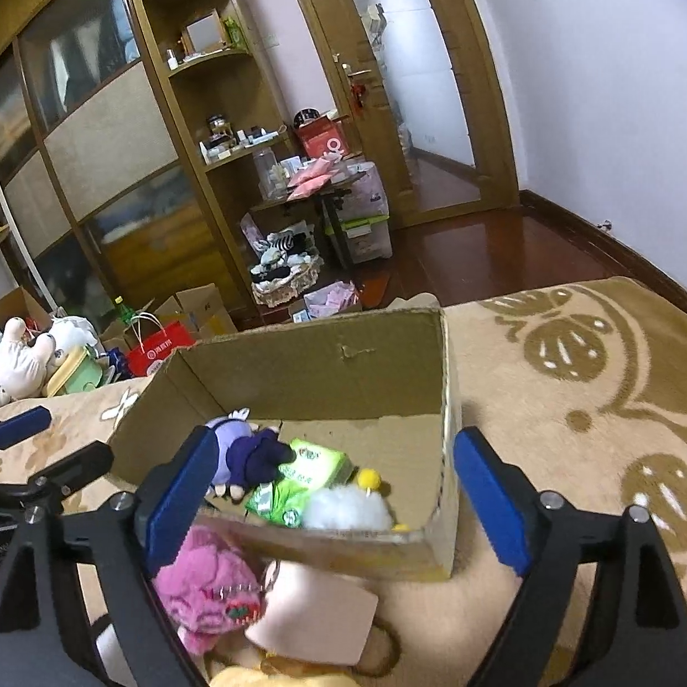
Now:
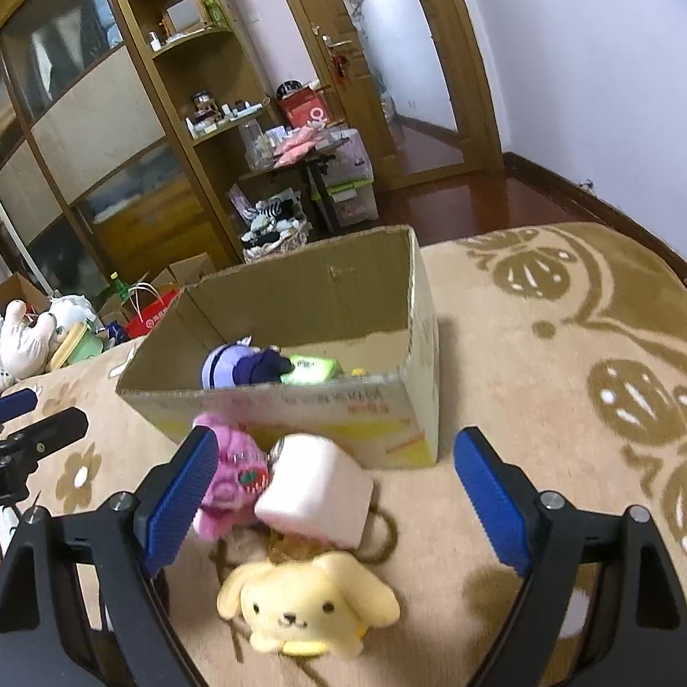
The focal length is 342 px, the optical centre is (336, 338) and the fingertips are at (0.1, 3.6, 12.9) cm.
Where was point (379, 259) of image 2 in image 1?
[398, 341]
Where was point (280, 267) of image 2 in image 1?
[285, 340]
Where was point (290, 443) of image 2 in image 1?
[286, 573]
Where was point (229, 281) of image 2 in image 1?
[228, 348]
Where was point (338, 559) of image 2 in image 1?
[332, 680]
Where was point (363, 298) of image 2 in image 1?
[377, 380]
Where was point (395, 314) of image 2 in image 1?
[413, 398]
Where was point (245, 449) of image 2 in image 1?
[235, 580]
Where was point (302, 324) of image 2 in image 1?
[308, 400]
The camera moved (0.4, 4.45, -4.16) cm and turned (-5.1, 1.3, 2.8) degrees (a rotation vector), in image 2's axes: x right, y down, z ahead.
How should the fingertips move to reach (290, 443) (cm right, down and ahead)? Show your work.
Match in image 1: (286, 573)
Lens distortion: too large to triangulate
Depth ~ 19.4 cm
Right of the camera ~ -2.7 cm
Down from the camera ~ 6.2 cm
Offset = (right, down, depth) - fingertips = (-2.7, 6.2, 19.4) - (0.1, 3.6, 12.9) = (-2.8, 2.6, 6.5) cm
Is that point where the fingertips would close? no
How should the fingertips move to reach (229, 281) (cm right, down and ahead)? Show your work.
Match in image 1: (228, 348)
Lens distortion: too large to triangulate
Depth ~ 32.0 cm
Right of the camera ~ -10.5 cm
Down from the camera ~ -5.6 cm
Offset = (right, down, depth) - fingertips = (-10.5, -5.6, 32.0) - (0.1, 3.6, 12.9) = (-10.6, -9.2, 19.1) cm
Is that point where the fingertips would close? no
